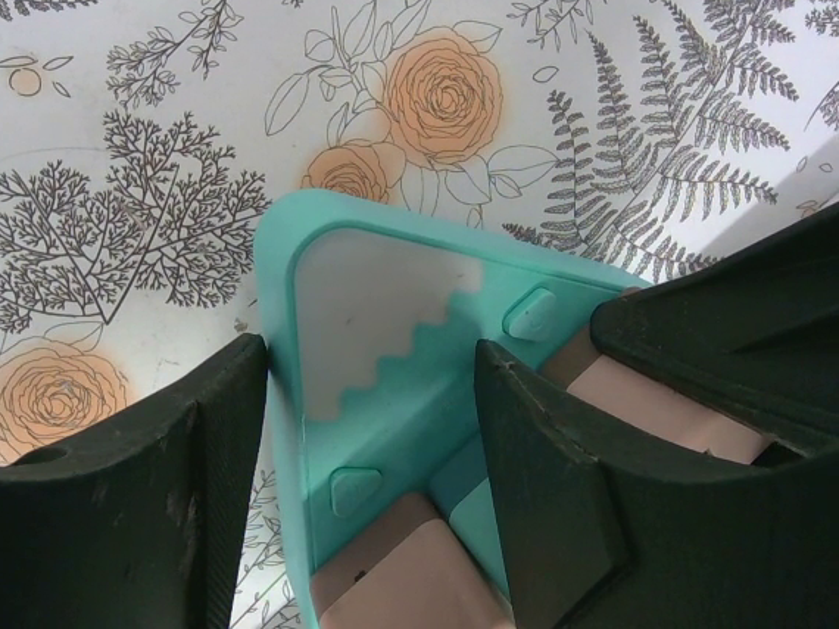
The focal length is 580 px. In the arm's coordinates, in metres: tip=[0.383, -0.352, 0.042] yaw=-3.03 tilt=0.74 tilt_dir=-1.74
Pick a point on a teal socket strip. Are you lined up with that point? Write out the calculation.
Teal socket strip: pixel (384, 364)
Where the gripper would land if lowered straight down: (367, 349)
Offset right in the image ≈ 0.002 m
Offset up in the image ≈ -0.001 m
Image right, in the arm's axes = (cos(yaw), sin(yaw)) = (cos(-3.03), sin(-3.03)) = (-0.994, -0.111)
Image up, in the arm's axes = (-sin(yaw), cos(yaw)) = (0.111, -0.994)
Move = offset right × image right + offset up × image up = 0.002 × (-0.994, -0.111) + (-0.001) × (0.111, -0.994) = (-0.002, 0.001) m
New position = tip + move = (0.383, -0.352) + (-0.002, 0.001) = (0.381, -0.351) m
Length of the move = √((-0.002)² + 0.001²) = 0.002 m
Lined up (within 0.02 m)? 0.002 < 0.02, so yes
